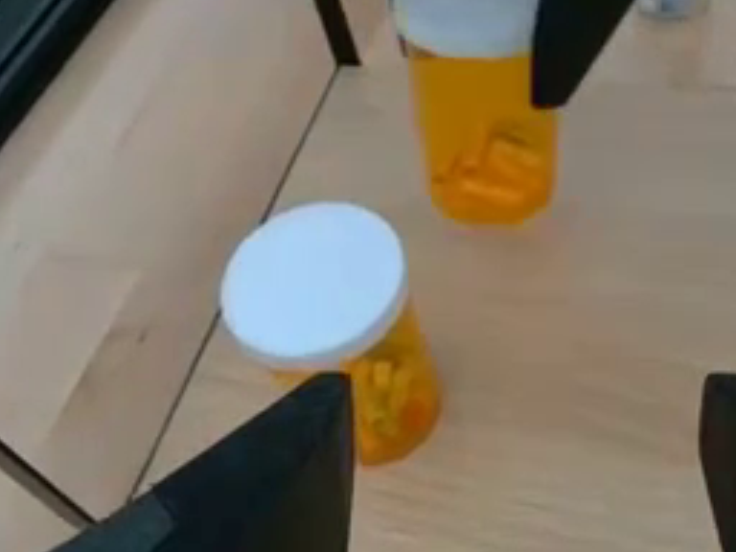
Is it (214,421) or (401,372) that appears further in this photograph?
(214,421)

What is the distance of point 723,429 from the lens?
96mm

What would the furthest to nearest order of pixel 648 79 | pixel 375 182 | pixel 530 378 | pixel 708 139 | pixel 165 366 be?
pixel 648 79 > pixel 165 366 > pixel 375 182 > pixel 708 139 > pixel 530 378

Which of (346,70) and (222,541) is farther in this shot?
(346,70)

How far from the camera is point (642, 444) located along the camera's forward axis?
0.248 meters

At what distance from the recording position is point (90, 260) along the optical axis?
40.4 cm

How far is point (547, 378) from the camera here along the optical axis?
10.51 inches

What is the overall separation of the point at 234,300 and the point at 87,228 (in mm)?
213

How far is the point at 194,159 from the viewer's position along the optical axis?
42.6cm

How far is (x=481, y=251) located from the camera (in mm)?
299

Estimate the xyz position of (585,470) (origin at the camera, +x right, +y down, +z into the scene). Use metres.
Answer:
(0.059, 0.052, 0.248)

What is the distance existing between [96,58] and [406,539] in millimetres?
336

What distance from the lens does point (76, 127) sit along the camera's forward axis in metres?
0.460

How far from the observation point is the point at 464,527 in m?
0.247

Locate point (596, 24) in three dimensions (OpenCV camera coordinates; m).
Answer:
(0.055, -0.060, 0.218)

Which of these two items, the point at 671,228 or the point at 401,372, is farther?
the point at 671,228

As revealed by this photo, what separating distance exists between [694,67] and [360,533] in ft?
0.819

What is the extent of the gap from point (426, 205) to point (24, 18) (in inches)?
11.17

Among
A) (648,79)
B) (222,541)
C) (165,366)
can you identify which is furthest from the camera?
(648,79)

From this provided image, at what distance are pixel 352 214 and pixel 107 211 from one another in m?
0.217

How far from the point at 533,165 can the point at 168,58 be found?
0.271m

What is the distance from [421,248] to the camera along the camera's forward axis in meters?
0.306

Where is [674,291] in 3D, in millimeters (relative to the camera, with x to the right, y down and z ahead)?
(92, 5, 272)
